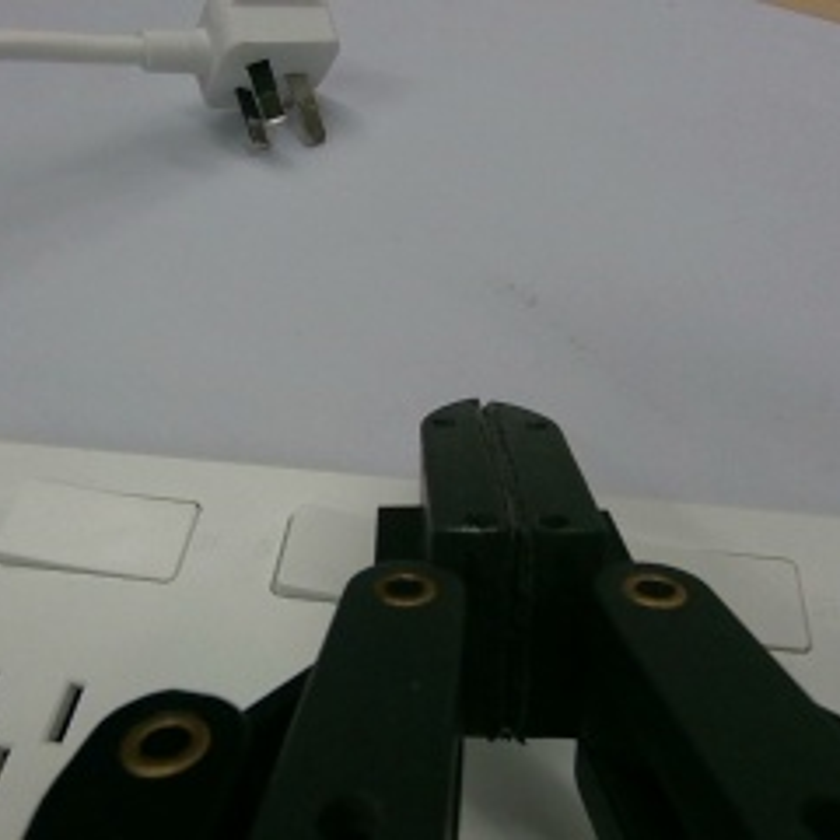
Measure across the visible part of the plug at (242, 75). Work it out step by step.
Real span ≈ 3.5 cm
Opposite edges: (197, 75), (323, 75)
Span in pixels = 323 − 197 = 126 px
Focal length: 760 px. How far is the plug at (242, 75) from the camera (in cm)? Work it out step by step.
Depth = focal length × real span / span in pixels = 760 × 3.5 / 126 = 21.1 cm
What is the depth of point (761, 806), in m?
0.05
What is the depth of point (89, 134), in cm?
23.3
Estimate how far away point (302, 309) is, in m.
0.18
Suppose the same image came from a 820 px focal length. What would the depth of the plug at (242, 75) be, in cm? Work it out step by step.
Depth = focal length × real span / span in pixels = 820 × 3.5 / 126 = 22.8 cm
